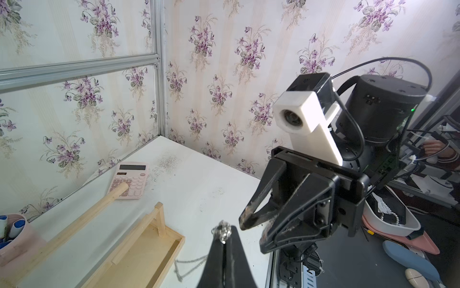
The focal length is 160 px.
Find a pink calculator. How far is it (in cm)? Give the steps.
Location: (131, 172)
Edge pixels: (114, 176), (145, 184)
Size in pixels = √((145 − 114)² + (184 − 176)²) = 32 px
Physical size ≈ 12.5 cm
Distance = focal length × physical size / size in pixels = 160 × 12.5 / 32 = 62.5 cm
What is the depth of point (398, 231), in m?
0.634
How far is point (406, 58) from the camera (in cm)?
47.1
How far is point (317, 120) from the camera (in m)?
0.149
